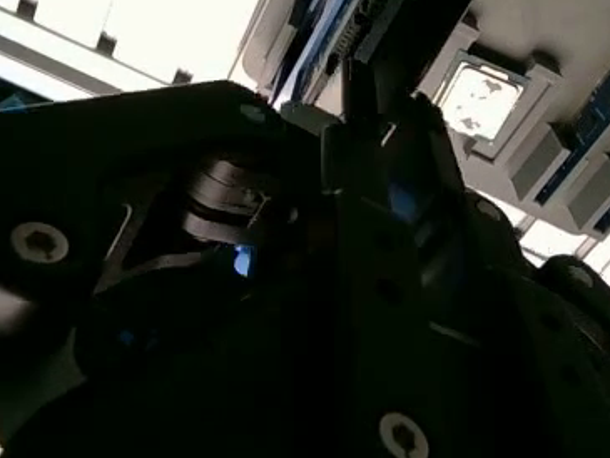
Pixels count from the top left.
camera-to-spot at pixel 74,45 distance (cm): 32
measured distance the spot at pixel 478,184 to the spot at pixel 9,186 (cm): 29
the spot at pixel 552,229 ↔ the spot at pixel 218,238 distance (cm): 30
the spot at pixel 52,271 depth estimate (cm): 7
